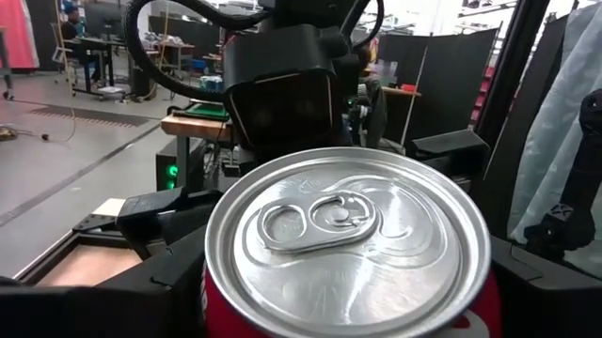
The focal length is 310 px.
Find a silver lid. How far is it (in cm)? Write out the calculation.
Pixel: (348, 239)
Opposite edges: (206, 242), (488, 242)
Apparent span = 488 − 206 = 282 px
True span ≈ 6.4 cm
Distance = focal length × true span ÷ apparent span = 310 × 6.4 ÷ 282 = 7.0 cm
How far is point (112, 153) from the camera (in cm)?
318.6
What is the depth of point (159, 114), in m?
4.743
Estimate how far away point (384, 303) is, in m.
0.060
